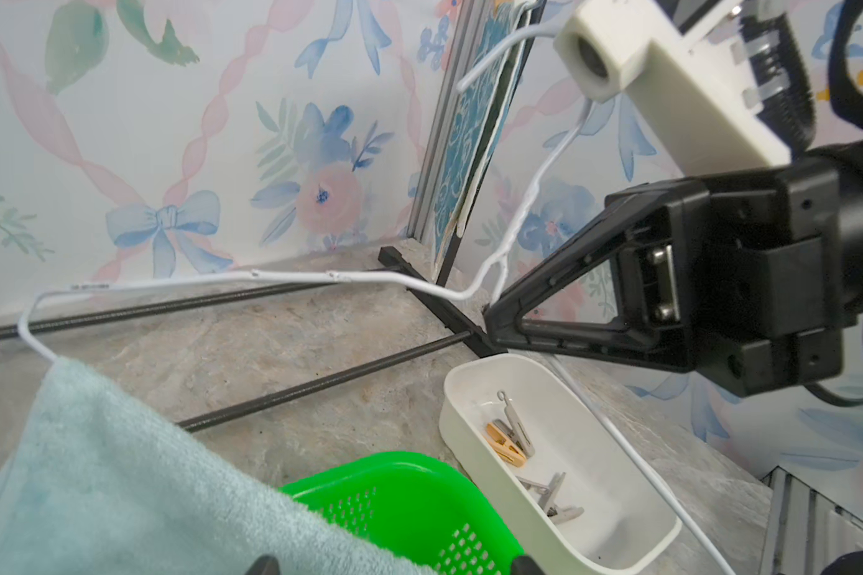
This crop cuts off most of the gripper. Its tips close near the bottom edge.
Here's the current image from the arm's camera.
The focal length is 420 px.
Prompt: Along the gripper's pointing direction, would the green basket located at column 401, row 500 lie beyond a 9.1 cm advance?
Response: yep

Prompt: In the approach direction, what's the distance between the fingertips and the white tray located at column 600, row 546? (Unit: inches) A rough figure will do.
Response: 9 in

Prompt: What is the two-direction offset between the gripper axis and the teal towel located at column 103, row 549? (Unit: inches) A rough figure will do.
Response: 5 in left and 3 in down

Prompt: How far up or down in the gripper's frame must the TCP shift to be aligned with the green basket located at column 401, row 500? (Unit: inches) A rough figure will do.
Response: 7 in down

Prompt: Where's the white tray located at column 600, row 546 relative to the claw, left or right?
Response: right

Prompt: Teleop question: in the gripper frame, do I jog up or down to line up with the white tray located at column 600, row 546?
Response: down

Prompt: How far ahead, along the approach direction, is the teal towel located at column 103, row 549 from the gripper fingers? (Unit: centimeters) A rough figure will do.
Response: 6 cm

